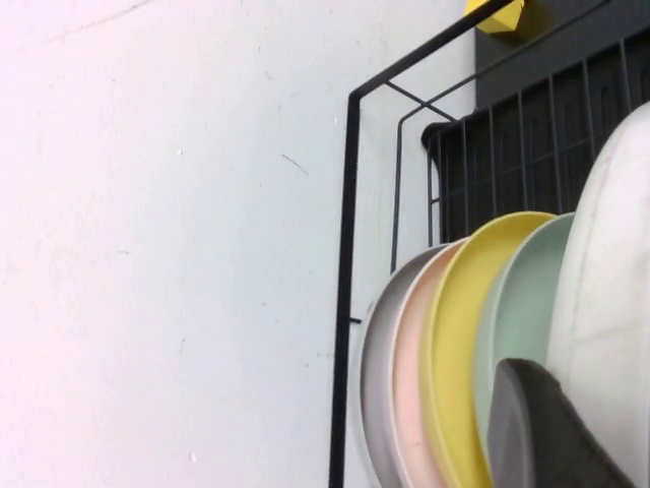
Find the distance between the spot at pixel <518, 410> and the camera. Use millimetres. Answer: Close to 93 mm.
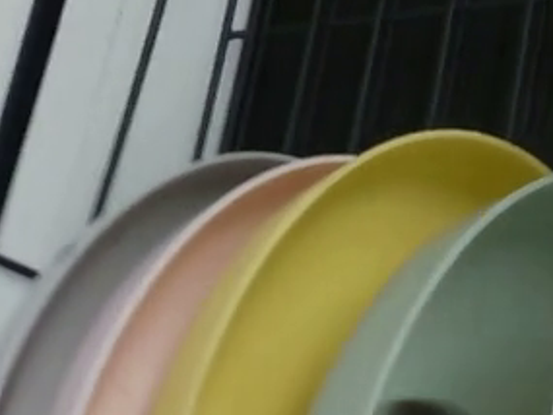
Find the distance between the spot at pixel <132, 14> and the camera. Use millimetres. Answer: Close to 437 mm.
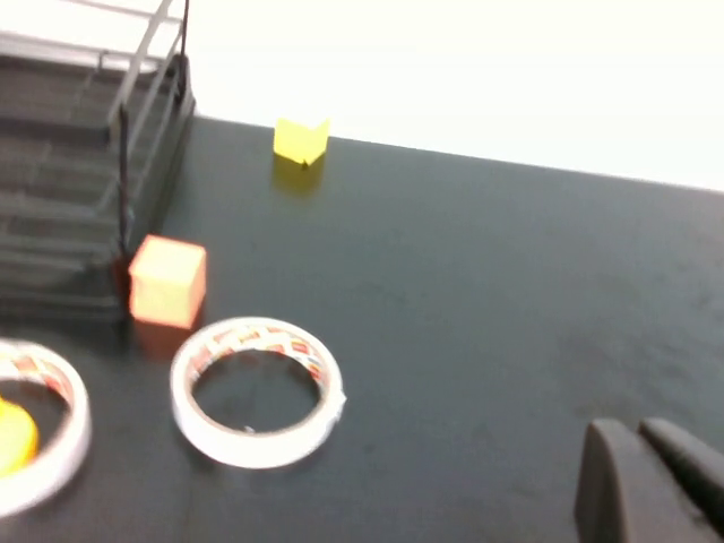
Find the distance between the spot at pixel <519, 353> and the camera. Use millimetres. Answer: Close to 455 mm.
